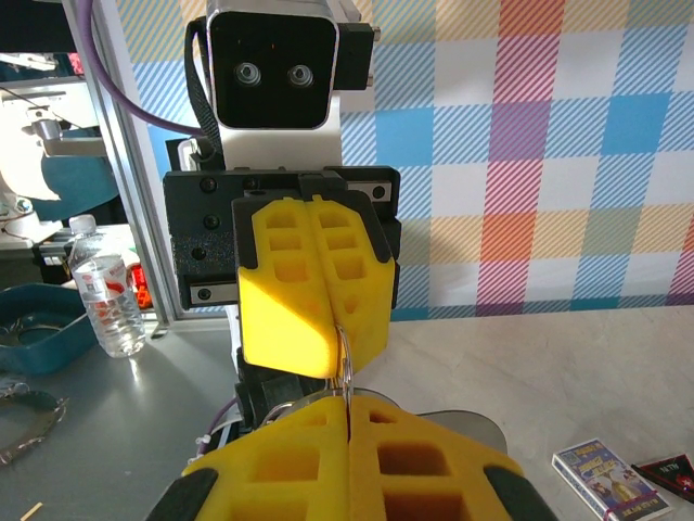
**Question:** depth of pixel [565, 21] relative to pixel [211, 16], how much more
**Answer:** The front-to-back separation from pixel [211, 16] back to pixel [565, 21] is 45 centimetres.

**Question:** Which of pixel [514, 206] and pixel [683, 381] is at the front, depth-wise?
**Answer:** Of pixel [514, 206] and pixel [683, 381], the lower depth value goes to pixel [683, 381].

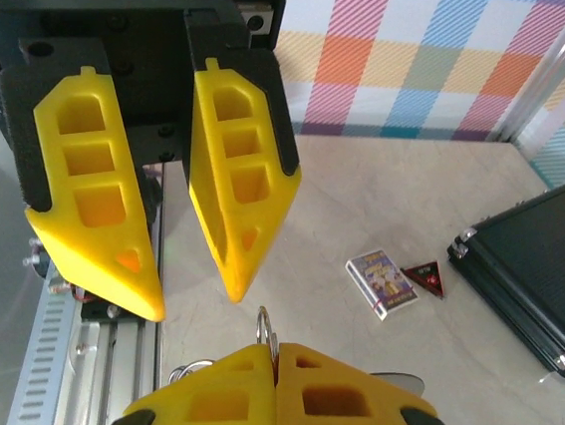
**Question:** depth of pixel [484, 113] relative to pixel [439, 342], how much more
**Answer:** The front-to-back separation from pixel [439, 342] back to pixel [484, 113] is 36 centimetres.

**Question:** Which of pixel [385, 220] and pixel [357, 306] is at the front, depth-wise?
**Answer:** Of pixel [385, 220] and pixel [357, 306], the lower depth value goes to pixel [357, 306].

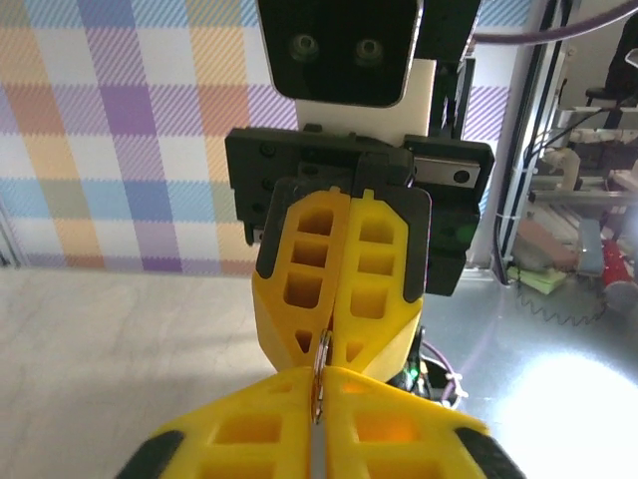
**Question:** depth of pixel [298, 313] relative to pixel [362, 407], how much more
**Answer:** The front-to-back separation from pixel [362, 407] back to pixel [298, 313] is 4 centimetres.

